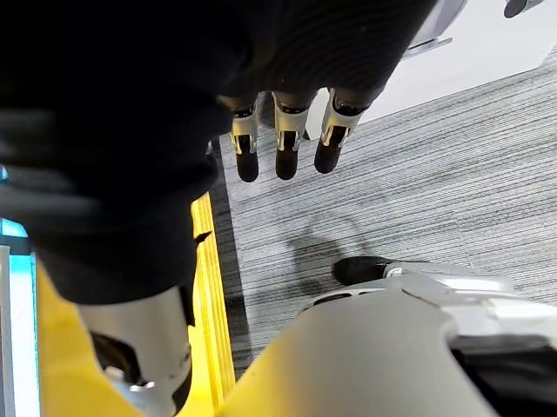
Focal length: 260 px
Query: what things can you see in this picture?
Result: there are black and silver robot fingers, a smooth white robot part, a yellow object with something bright blue and white by it, a white item in the top right and a grey streaked surface.
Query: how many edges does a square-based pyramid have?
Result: eight edges
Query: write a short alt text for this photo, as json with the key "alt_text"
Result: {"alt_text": "close-up from a robot's wrist showing black-tipped mechanical fingers over a grey streaked surface, with something yellow on the left"}
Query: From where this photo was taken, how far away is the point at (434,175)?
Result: 51.2 centimetres
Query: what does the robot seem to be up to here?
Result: hard to tell, maybe reaching over the surface with nothing clearly held
